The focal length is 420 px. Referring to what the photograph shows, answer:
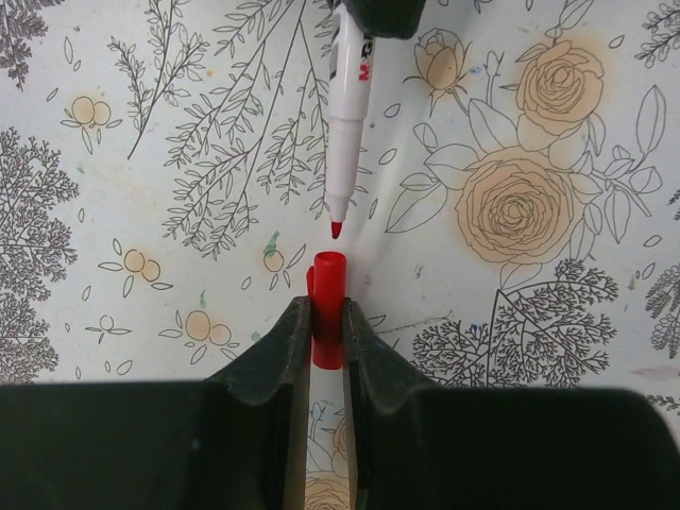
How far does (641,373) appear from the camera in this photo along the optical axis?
14.8 cm

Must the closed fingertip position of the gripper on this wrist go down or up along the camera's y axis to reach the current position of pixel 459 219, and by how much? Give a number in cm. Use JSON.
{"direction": "up", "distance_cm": 3.2}

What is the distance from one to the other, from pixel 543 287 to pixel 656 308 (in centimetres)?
3.8

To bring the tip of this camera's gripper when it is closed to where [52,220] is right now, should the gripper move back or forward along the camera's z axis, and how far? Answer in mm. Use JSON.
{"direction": "forward", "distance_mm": 21}

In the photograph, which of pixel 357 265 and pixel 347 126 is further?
pixel 357 265

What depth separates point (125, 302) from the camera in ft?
0.566

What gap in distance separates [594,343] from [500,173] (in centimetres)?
7.0

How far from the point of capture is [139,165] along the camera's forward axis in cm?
16.0

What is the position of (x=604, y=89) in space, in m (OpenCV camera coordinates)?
(0.088, -0.054, 0.132)

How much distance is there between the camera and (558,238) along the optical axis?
143 millimetres

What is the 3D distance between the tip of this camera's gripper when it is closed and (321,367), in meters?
0.021

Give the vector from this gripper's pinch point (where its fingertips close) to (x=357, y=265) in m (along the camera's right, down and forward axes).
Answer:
(0.011, -0.016, 0.006)

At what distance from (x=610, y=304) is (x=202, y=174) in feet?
0.508

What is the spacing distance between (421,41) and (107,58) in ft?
0.376

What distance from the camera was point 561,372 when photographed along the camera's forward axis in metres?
0.152

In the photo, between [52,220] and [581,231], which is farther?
[52,220]

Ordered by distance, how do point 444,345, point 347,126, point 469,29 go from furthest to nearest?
point 444,345 > point 469,29 > point 347,126

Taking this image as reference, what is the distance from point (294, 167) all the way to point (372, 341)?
77 mm

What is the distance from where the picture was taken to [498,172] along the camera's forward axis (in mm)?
142

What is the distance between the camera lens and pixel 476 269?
149 millimetres

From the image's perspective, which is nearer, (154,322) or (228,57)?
(228,57)

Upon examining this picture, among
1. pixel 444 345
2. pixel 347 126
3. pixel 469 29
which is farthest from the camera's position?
pixel 444 345

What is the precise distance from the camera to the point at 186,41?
14.8 centimetres

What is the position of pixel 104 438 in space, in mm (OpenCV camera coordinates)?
(-18, 14, 32)

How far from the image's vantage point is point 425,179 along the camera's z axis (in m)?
0.146

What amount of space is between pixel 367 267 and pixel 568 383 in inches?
3.38

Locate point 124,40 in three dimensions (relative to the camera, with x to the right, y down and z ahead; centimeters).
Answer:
(-7.6, -8.0, 15.2)
